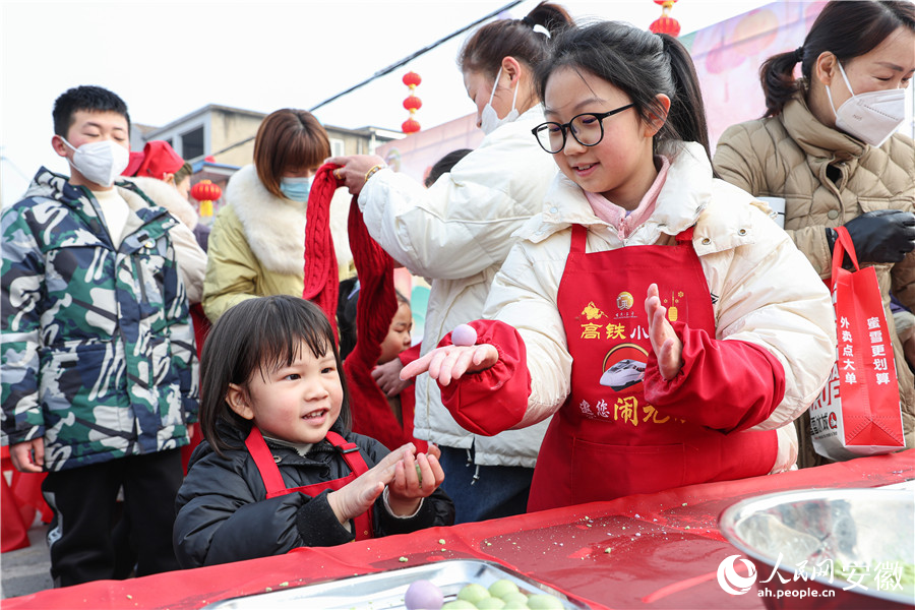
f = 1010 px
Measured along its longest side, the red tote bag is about 0.44 meters.
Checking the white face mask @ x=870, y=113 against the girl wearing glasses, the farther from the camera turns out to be the white face mask.
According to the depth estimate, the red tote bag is 1.97 meters from the camera.
